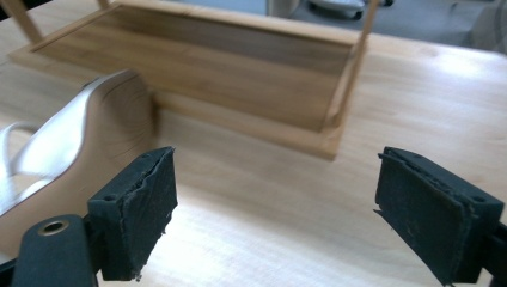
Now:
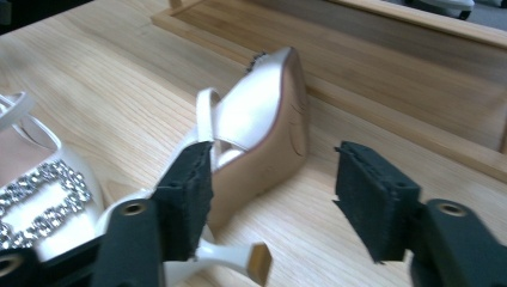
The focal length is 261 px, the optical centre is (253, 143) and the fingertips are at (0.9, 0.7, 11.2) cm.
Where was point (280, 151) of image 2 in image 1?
[96, 170]
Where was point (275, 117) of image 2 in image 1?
[82, 142]
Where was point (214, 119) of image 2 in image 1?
[19, 154]
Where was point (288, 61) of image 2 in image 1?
[101, 86]
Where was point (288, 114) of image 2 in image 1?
[97, 136]
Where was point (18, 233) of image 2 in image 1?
out of view
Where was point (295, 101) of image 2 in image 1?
[114, 121]
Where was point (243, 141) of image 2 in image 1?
[50, 170]
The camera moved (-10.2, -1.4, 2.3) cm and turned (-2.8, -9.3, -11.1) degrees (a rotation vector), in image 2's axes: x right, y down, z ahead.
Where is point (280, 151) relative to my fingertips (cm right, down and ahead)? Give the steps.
Match in image 1: (96, 170)
Lens distortion: small
Corrected for the turn = (96, 170) rotated by (2.8, 9.3, 11.1) degrees = (148, 131)
Parallax in x = 148 - 280 = -132 px
Pixels from centre = 148 - 253 = -105 px
Depth = (focal length * move right - pixels from centre * move ahead) / parallax = (261 * (-10.2) - (-105) * 2.3) / (-132) = (-2662.2 - (-241.5)) / (-132) = -2420.7 / (-132) = 18.3 cm
Right of the camera = (x - centre x) * depth / focal length = (280 - 253) * 18.3 / 261 = 1.9 cm
Down from the camera = (y - centre y) * depth / focal length = (151 - 143) * 18.3 / 261 = 0.6 cm
Offset = (right, down, depth) - fingertips = (1.9, 0.6, 18.3) - (0.9, 0.7, 11.2) = (1.0, -0.1, 7.1) cm
Would the fingertips close on that exact spot? no
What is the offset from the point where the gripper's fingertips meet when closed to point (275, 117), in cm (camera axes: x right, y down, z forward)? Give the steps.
Match in image 1: (82, 142)
Lens distortion: small
Corrected for the turn = (82, 142) rotated by (2.8, 9.3, 11.1) degrees = (141, 104)
Parallax in x = 141 - 275 = -134 px
Pixels from centre = 141 - 253 = -112 px
Depth = (focal length * move right - pixels from centre * move ahead) / parallax = (261 * (-10.2) - (-112) * 2.3) / (-134) = (-2662.2 - (-257.6)) / (-134) = -2404.6 / (-134) = 17.9 cm
Right of the camera = (x - centre x) * depth / focal length = (275 - 253) * 17.9 / 261 = 1.5 cm
Down from the camera = (y - centre y) * depth / focal length = (117 - 143) * 17.9 / 261 = -1.8 cm
Offset = (right, down, depth) - fingertips = (1.5, -1.8, 17.9) - (0.9, 0.7, 11.2) = (0.6, -2.5, 6.7) cm
Would the fingertips close on that exact spot? no
